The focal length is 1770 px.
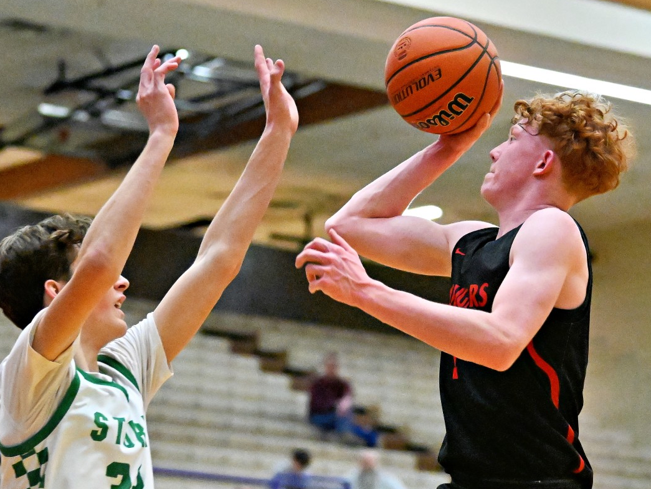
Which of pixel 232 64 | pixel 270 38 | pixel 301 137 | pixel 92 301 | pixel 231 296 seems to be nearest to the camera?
pixel 92 301

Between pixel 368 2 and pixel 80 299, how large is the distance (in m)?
8.15

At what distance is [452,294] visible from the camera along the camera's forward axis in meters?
4.37

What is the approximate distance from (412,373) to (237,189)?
82.5ft

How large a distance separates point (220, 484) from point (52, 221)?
56.5 ft

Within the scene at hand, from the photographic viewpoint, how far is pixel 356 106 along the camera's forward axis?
1684 cm

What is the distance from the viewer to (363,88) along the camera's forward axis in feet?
53.9

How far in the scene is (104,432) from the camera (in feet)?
13.2

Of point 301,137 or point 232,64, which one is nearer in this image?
point 232,64

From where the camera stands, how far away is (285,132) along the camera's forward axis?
4816mm

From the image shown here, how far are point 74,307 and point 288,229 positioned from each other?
26.3m

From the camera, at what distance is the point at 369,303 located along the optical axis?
367 centimetres

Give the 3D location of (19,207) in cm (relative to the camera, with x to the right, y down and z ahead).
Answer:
(-378, -46, 2180)

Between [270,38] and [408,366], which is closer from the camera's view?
[270,38]

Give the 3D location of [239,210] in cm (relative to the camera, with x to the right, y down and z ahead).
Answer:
(-23, -9, 483)

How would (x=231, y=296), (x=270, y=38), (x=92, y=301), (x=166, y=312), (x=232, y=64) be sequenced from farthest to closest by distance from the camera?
1. (x=231, y=296)
2. (x=232, y=64)
3. (x=270, y=38)
4. (x=166, y=312)
5. (x=92, y=301)

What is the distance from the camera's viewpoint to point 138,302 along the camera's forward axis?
1053 inches

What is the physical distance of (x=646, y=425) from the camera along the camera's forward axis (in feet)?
86.5

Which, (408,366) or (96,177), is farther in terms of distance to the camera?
(408,366)

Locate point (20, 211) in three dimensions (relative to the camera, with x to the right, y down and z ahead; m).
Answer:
(-3.75, -0.41, 21.74)

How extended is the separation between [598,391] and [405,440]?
158 inches

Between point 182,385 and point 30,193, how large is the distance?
3.81 meters

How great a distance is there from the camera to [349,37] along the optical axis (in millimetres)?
11947
